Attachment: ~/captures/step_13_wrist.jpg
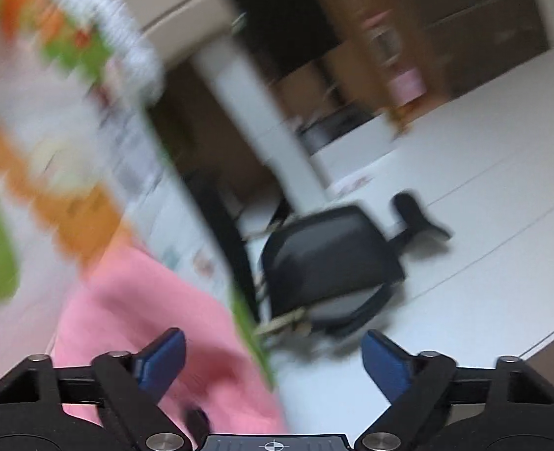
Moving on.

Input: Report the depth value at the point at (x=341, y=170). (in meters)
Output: 1.80m.
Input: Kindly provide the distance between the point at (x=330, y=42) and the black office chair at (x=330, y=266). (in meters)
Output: 1.26m.
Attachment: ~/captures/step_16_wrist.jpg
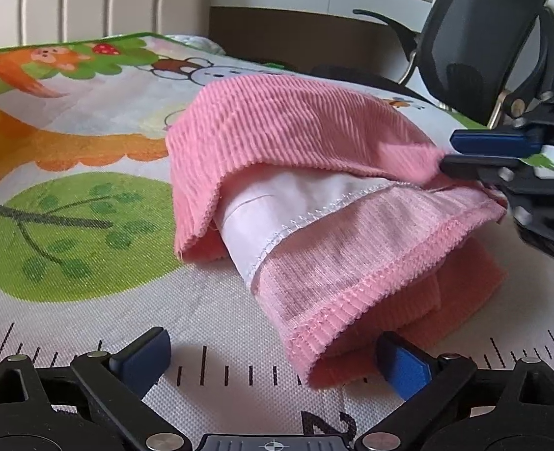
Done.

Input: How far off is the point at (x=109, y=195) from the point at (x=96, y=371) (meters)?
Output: 0.18m.
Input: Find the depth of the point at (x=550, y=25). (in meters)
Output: 0.64m.
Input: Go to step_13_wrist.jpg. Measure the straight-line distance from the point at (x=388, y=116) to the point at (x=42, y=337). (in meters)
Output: 1.98m.
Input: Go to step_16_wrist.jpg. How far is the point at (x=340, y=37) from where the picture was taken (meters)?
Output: 1.68m.
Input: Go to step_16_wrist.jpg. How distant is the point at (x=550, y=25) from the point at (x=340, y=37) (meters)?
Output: 1.18m.
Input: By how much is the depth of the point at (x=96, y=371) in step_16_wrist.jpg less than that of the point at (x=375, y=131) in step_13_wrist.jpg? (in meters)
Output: 1.66m.
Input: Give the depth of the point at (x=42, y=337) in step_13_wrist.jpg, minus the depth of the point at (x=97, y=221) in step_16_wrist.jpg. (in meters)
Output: 0.05m.
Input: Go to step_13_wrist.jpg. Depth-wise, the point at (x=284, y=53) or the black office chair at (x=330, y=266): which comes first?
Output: The black office chair at (x=330, y=266).
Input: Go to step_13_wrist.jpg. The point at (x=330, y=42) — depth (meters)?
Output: 1.79m.
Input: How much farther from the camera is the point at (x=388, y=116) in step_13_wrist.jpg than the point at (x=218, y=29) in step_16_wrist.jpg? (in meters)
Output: 0.36m.
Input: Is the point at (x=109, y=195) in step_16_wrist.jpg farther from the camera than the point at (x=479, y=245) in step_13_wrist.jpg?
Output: No.
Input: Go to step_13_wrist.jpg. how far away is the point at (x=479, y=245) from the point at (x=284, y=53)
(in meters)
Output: 1.32m.
